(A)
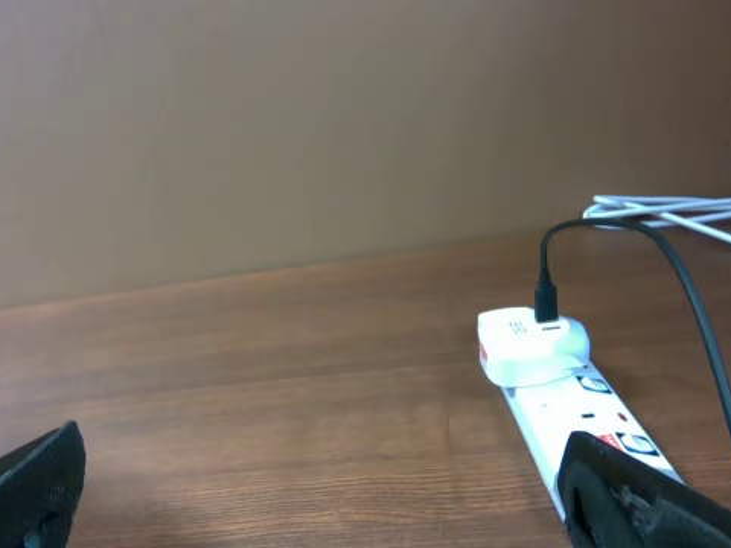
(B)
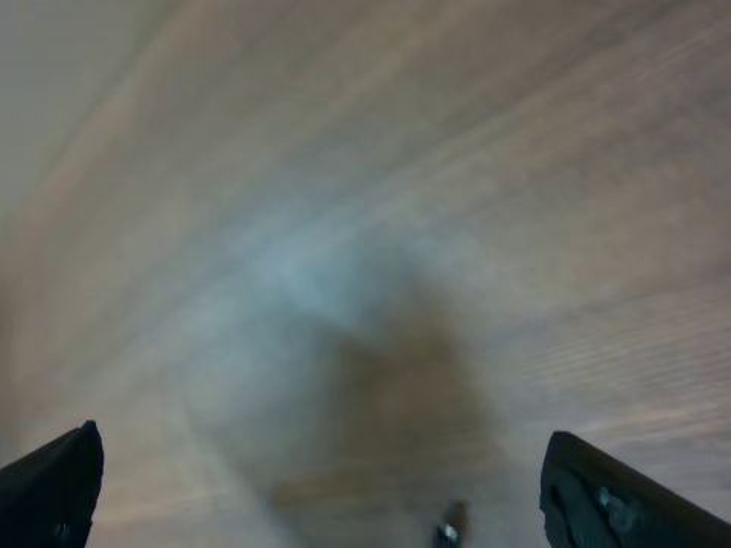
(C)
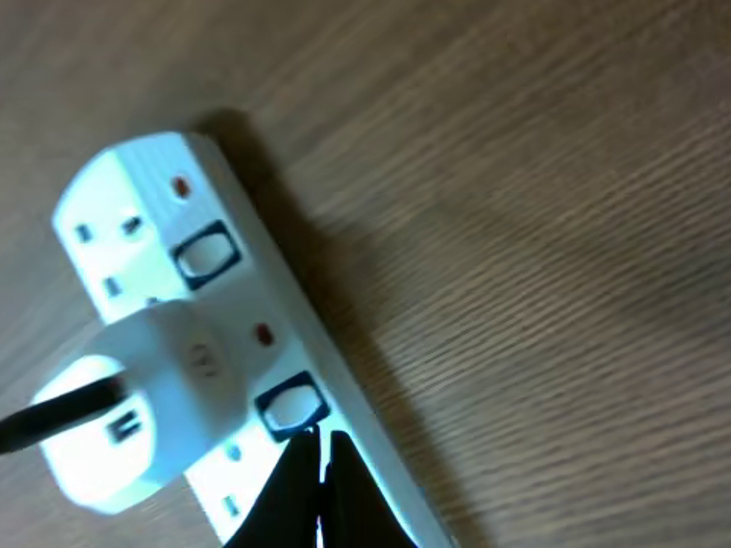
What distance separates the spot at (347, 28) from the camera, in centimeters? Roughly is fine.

The estimated depth of the spot at (347, 28) from the camera is 15 cm.

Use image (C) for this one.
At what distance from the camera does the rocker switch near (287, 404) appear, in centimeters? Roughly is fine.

The rocker switch near (287, 404) sits 15 cm from the camera.

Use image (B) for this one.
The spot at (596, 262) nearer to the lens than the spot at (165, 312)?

yes

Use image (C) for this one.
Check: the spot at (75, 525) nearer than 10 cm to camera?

no

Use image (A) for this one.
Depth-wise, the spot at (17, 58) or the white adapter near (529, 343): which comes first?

The nearer to the camera, of the spot at (17, 58) and the white adapter near (529, 343), is the white adapter near (529, 343).

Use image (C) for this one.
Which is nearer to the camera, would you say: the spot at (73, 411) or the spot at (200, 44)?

Of the spot at (73, 411) and the spot at (200, 44), the lower depth value goes to the spot at (73, 411).

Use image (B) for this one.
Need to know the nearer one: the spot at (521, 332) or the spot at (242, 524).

Checking the spot at (521, 332) against the spot at (242, 524), the one with less depth is the spot at (521, 332).

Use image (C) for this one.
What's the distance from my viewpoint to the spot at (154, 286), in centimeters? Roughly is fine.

The spot at (154, 286) sits 16 cm from the camera.

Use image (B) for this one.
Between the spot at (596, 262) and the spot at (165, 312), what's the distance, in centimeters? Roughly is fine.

Taking depth into account, the spot at (596, 262) and the spot at (165, 312) are 31 cm apart.

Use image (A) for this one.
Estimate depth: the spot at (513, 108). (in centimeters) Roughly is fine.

By my estimate, the spot at (513, 108) is 57 cm from the camera.

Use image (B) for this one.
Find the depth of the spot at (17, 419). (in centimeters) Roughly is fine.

From where the picture was taken, the spot at (17, 419) is about 56 cm away.

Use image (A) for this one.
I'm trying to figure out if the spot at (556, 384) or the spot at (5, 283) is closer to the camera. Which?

In the depth comparison of the spot at (556, 384) and the spot at (5, 283), the closer one is the spot at (556, 384).

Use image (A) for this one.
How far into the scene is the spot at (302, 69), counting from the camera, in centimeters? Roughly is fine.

The camera sees the spot at (302, 69) at a depth of 53 cm.

